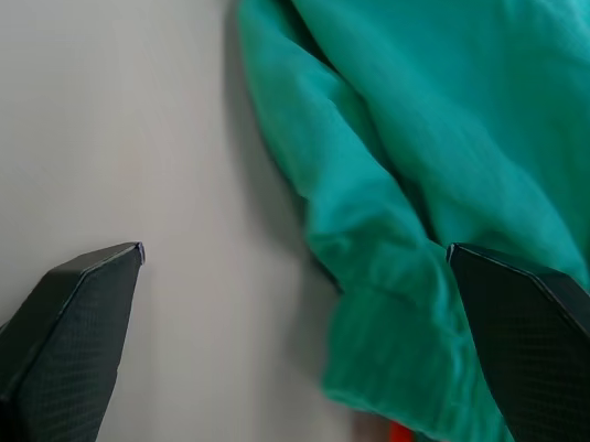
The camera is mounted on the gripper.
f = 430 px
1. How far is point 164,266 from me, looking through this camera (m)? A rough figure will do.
Roughly 0.11 m from the viewpoint.
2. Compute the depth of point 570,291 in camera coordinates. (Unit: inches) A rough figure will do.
The camera is 3 in from point 570,291.
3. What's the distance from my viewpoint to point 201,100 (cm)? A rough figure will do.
Maybe 13 cm.
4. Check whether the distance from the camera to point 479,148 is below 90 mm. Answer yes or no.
no
